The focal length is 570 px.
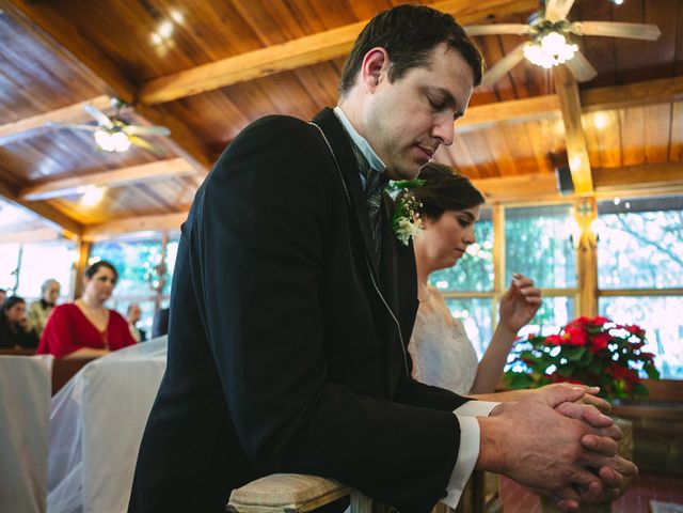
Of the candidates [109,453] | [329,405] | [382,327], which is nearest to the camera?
[329,405]

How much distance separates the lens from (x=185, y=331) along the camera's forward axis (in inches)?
36.2

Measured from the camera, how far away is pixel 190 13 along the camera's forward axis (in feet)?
18.4

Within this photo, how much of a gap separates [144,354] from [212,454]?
2.13m

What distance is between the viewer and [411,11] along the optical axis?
1.12m

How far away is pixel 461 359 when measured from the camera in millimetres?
2174

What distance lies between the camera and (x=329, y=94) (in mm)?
6758

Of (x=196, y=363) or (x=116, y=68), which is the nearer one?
(x=196, y=363)

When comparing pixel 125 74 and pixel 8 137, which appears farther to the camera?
pixel 8 137

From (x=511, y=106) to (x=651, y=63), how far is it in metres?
1.40

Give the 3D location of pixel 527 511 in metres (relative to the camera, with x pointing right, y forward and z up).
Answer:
(1.11, 3.39, -1.52)

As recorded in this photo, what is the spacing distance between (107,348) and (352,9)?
145 inches

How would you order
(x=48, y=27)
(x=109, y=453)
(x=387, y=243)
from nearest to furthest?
(x=387, y=243) < (x=109, y=453) < (x=48, y=27)

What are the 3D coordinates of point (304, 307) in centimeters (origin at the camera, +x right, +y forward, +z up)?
(-5, 79, -7)

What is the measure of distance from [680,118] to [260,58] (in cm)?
467

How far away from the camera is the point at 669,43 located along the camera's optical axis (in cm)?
542

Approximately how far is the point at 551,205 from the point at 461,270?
1481 mm

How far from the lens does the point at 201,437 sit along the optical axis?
2.88ft

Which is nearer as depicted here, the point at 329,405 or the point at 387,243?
the point at 329,405

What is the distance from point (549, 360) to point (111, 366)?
2115 mm

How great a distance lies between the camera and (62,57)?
19.5 ft

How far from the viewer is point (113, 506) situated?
8.48ft

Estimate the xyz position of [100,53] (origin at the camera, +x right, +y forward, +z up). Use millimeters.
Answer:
(-2692, 6348, 2263)
